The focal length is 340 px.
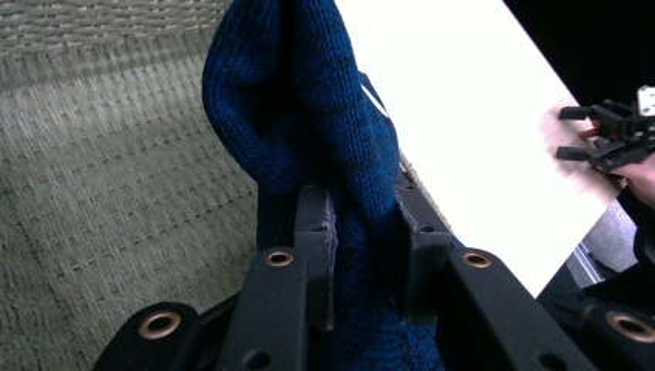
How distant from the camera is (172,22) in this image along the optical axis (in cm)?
33.4

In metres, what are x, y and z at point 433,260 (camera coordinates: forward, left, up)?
(0.077, -0.024, -0.017)

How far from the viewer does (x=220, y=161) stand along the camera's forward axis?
32.3 centimetres

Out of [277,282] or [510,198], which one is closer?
[277,282]

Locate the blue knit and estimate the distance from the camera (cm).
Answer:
(309, 116), 9.1 cm

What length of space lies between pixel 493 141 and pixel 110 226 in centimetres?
48.8

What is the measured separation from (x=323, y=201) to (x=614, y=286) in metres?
0.801

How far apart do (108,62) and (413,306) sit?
1.164ft

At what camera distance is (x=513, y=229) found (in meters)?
0.450

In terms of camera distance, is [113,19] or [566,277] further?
[566,277]

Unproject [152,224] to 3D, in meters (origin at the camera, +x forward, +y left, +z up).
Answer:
(0.284, 0.149, -0.033)

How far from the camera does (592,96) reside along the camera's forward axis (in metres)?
0.776

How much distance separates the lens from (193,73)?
343mm

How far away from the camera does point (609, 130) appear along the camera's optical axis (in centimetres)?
53.6

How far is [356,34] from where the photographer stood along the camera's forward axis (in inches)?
18.04

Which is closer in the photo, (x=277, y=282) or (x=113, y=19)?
(x=277, y=282)

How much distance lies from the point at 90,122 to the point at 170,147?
6.7 cm

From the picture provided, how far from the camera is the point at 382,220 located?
0.091 m
